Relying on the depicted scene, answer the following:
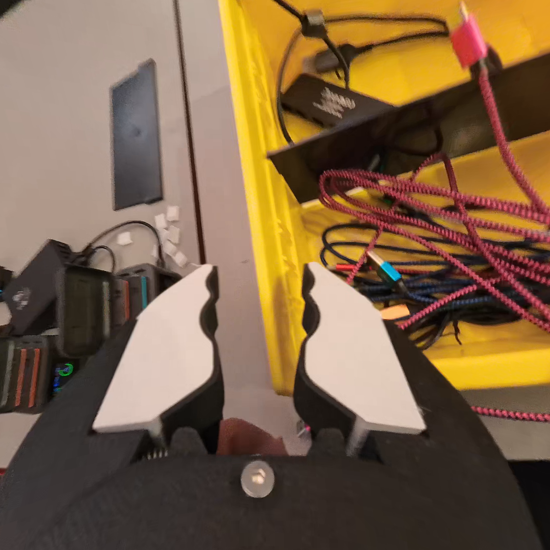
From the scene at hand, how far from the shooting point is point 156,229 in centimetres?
30.3

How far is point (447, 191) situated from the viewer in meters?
0.163

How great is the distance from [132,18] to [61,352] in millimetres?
446

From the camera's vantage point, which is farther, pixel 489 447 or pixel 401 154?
pixel 401 154

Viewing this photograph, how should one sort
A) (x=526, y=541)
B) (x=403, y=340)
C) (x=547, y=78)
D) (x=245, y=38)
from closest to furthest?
(x=526, y=541) → (x=403, y=340) → (x=547, y=78) → (x=245, y=38)

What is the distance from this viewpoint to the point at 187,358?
7.5 centimetres

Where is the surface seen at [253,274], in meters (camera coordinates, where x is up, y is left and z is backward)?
(-0.001, 0.020, -0.248)

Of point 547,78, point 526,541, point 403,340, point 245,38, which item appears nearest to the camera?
point 526,541

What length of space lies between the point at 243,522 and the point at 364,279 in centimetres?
18.6

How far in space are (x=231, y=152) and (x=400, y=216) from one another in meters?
0.178

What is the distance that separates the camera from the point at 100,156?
0.354 metres

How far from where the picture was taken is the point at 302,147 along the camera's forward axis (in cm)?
17.1

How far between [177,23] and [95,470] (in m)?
0.471

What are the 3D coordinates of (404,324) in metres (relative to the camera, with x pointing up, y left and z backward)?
(-0.031, -0.079, -0.171)

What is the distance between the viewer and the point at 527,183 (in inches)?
5.75

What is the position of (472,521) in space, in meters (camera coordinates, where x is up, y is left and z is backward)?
(-0.042, -0.034, -0.047)

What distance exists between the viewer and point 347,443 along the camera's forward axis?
6.4cm

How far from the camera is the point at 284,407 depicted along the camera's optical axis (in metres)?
0.216

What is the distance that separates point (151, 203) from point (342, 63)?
0.766ft

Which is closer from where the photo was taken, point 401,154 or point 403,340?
point 403,340

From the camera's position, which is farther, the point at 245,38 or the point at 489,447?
the point at 245,38

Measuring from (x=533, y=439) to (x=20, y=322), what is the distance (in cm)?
48.0

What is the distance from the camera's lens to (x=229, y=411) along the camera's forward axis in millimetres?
228
